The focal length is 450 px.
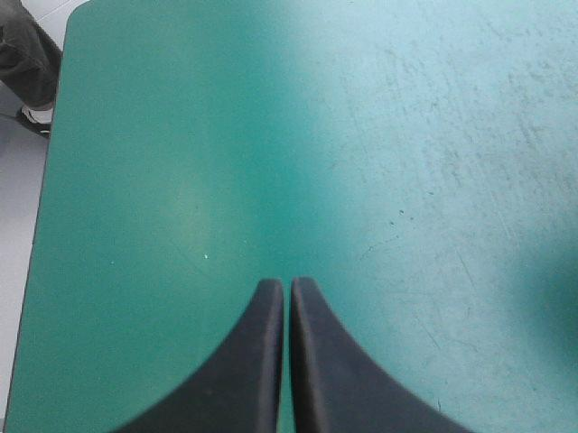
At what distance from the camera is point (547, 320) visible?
31.9cm

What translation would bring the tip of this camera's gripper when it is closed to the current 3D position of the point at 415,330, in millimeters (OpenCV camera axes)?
(95, 70, 215)

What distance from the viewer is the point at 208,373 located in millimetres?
74

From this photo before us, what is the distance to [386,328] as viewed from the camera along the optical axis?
340 millimetres

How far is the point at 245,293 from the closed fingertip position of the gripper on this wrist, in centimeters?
26.7

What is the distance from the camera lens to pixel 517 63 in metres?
0.419

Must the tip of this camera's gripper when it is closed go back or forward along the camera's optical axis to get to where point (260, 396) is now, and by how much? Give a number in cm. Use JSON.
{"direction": "back", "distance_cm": 5.3}

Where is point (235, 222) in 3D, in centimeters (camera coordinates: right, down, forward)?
(-4.7, 2.6, 41.5)

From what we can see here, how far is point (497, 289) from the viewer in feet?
1.101

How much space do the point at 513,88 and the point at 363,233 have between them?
19.2cm

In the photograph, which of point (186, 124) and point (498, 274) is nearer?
point (498, 274)

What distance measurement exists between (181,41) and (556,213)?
448 millimetres

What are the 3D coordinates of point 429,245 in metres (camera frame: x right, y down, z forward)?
(0.116, 0.041, 0.361)

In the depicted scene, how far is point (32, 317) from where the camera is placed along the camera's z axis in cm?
42.1

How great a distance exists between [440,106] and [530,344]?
0.215m

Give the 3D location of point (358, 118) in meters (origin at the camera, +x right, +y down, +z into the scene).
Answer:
(0.071, -0.075, 0.437)

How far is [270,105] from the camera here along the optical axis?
473 mm

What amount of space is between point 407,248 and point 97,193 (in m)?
0.320

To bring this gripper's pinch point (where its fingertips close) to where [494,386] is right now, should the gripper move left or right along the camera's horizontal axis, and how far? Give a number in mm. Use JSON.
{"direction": "right", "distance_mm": 140}

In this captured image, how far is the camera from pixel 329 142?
1.418ft

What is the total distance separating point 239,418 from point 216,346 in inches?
12.68

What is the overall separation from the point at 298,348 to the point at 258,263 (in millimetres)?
301

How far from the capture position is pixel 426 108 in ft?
1.382

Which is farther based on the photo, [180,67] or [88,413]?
[180,67]

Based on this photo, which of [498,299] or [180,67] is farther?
[180,67]
